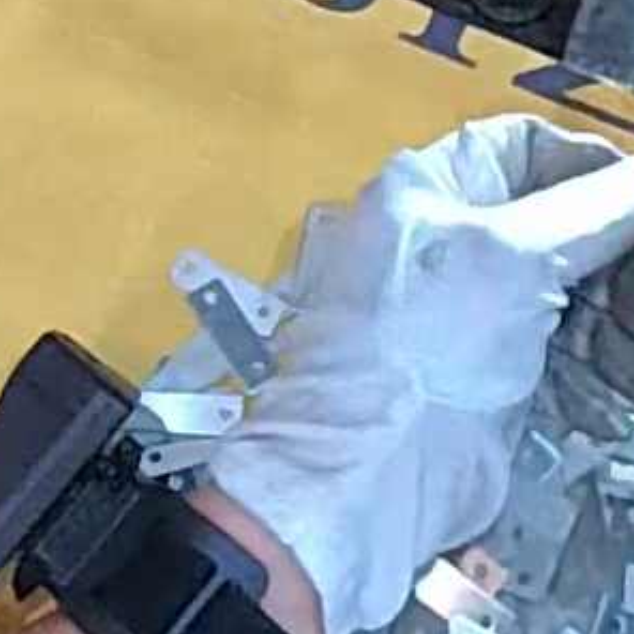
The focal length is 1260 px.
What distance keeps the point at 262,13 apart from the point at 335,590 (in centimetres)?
19.8

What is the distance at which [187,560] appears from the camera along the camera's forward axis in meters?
0.274

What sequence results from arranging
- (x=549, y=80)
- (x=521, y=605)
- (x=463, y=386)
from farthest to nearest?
1. (x=549, y=80)
2. (x=521, y=605)
3. (x=463, y=386)

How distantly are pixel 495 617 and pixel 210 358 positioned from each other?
102mm

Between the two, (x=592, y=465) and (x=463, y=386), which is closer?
(x=463, y=386)

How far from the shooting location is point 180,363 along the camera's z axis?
0.361 metres

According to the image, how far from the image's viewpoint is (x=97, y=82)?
1.287 feet

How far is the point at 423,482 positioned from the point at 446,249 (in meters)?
0.051

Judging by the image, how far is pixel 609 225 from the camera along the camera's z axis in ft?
0.990

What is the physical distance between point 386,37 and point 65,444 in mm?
177

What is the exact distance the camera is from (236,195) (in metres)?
0.388

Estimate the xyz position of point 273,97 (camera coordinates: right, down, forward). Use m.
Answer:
(-0.014, -0.070, 0.395)

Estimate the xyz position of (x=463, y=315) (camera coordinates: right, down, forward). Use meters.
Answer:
(0.031, -0.001, 0.277)

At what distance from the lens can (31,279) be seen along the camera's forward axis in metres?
0.372

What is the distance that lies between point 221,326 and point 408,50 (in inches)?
4.24

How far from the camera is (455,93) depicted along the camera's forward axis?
1.290ft

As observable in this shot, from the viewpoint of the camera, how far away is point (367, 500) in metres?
0.276

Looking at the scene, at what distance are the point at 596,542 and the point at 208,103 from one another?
17.2cm

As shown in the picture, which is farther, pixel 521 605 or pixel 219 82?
pixel 219 82

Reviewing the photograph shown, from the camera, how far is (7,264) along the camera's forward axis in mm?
372

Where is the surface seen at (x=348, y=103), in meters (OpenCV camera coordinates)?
(0.010, -0.067, 0.395)

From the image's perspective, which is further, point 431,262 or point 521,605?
point 521,605

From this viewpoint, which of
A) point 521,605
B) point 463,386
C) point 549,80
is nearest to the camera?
point 463,386
